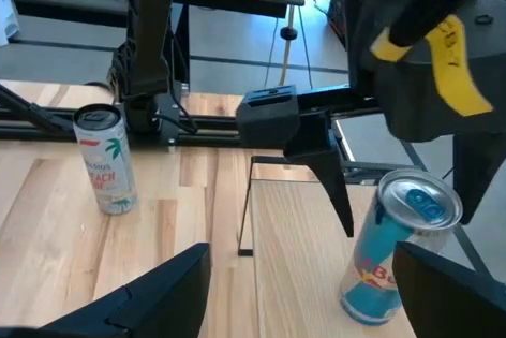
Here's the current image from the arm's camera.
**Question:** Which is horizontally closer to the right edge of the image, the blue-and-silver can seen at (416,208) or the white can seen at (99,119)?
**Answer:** The blue-and-silver can

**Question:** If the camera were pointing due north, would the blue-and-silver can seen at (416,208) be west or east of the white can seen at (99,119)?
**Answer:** East

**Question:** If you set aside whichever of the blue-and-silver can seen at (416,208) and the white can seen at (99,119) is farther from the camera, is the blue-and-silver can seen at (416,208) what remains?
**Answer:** Yes

